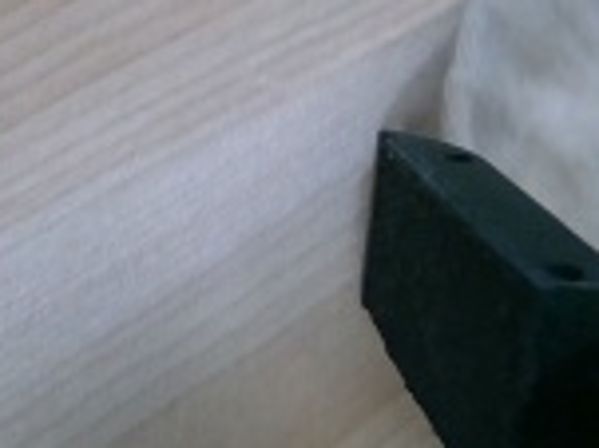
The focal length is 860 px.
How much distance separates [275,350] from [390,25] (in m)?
0.079

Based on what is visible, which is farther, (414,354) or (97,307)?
(97,307)

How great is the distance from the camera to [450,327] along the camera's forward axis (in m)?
0.093

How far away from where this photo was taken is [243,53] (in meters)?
0.186

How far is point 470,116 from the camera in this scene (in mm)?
173

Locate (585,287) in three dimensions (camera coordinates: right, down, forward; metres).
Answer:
(0.022, 0.005, 0.078)

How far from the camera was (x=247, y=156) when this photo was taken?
17.4 centimetres

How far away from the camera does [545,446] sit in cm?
8.2

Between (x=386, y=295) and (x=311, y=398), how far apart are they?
4.8cm

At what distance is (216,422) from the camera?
150mm

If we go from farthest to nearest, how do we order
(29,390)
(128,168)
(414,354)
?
(128,168) > (29,390) > (414,354)

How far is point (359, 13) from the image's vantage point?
194 millimetres

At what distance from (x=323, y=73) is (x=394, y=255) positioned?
0.087m

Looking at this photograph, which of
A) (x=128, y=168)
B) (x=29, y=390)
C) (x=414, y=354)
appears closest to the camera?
(x=414, y=354)

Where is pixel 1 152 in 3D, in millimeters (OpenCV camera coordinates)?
(-60, -14, 166)

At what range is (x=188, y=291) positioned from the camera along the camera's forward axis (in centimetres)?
15.9

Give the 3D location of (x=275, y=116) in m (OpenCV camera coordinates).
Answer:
(-0.005, -0.022, 0.179)

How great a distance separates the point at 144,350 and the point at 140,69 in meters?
0.062

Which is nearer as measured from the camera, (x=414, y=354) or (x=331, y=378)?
(x=414, y=354)

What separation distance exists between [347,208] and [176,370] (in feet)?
0.151

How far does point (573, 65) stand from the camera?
0.182 metres

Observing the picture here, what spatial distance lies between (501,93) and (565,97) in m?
0.012

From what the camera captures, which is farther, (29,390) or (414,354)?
(29,390)
